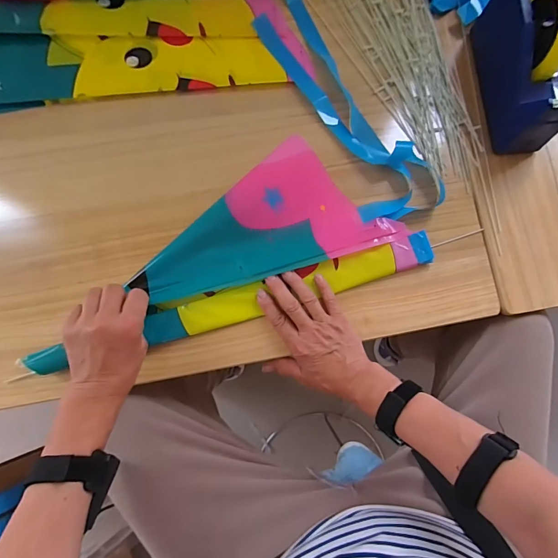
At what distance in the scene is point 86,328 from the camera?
377 millimetres

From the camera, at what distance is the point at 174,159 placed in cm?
51.1

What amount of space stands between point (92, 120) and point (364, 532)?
612 millimetres

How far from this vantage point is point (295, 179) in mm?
468

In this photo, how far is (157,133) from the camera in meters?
0.520

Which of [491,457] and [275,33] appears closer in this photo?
[491,457]

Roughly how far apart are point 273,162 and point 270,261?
0.125m

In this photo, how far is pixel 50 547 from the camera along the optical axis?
28.8 cm

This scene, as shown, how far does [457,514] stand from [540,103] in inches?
19.30

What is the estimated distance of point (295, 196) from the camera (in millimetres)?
469

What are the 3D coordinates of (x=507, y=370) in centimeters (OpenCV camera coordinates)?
(31.1, 12.5, 45.5)

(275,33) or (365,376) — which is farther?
(275,33)

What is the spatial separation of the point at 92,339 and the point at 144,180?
235 mm

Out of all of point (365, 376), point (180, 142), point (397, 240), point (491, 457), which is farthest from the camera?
point (180, 142)

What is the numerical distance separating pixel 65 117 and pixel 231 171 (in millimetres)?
239

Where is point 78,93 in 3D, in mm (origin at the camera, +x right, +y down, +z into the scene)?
(-273, -254, 527)

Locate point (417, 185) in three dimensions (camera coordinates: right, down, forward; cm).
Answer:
(20.0, -13.3, 50.5)

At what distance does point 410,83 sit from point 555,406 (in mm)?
1072

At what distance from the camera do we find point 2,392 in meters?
0.452

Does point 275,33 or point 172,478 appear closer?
point 172,478

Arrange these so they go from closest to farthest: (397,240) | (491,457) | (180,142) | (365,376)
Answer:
1. (491,457)
2. (365,376)
3. (397,240)
4. (180,142)

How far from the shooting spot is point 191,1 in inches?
21.26

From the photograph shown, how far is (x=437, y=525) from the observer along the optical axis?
0.352 metres
